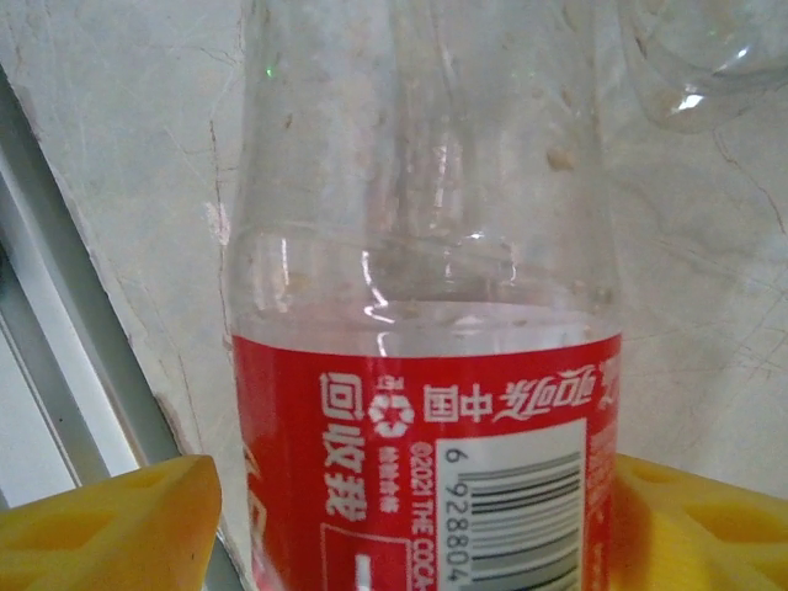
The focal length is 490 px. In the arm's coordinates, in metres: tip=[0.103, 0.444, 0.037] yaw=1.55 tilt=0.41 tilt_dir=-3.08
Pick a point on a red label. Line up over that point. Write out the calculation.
Red label: pixel (419, 425)
Going straight down, the gripper lands at: (395, 479)
Gap right in the picture: about 0.005 m
Gap up in the picture: about 0.021 m
Picture right, in the arm's axes = (cos(yaw), sin(yaw)) = (cos(1.55), sin(1.55)) = (0.021, 1.000)
Picture up, in the arm's axes = (-sin(yaw), cos(yaw)) = (-1.000, 0.021)
Move = gap right * picture right + gap up * picture up = 0.005 * (0.021, 1.000) + 0.021 * (-1.000, 0.021) = (-0.021, 0.005) m
Target = tip + move = (0.103, 0.444) + (-0.021, 0.005) = (0.082, 0.449) m
Distance to move = sqrt((-0.021)^2 + 0.005^2) = 0.022 m
Already lined up (within 0.02 m)? 0.022 >= 0.02, so no
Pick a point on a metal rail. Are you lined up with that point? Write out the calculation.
Metal rail: pixel (62, 358)
Going straight down, the gripper lands at: (395, 479)
Gap right in the picture: about -0.084 m
Gap up in the picture: about 0.019 m
Picture right, in the arm's axes = (cos(yaw), sin(yaw)) = (cos(1.55), sin(1.55)) = (0.021, 1.000)
Picture up, in the arm's axes = (-sin(yaw), cos(yaw)) = (-1.000, 0.021)
Move = gap right * picture right + gap up * picture up = -0.084 * (0.021, 1.000) + 0.019 * (-1.000, 0.021) = (-0.021, -0.084) m
Target = tip + move = (0.103, 0.444) + (-0.021, -0.084) = (0.082, 0.360) m
Distance to move = sqrt((-0.021)^2 + (-0.084)^2) = 0.087 m
Lined up (within 0.02 m)? 0.087 >= 0.02, so no
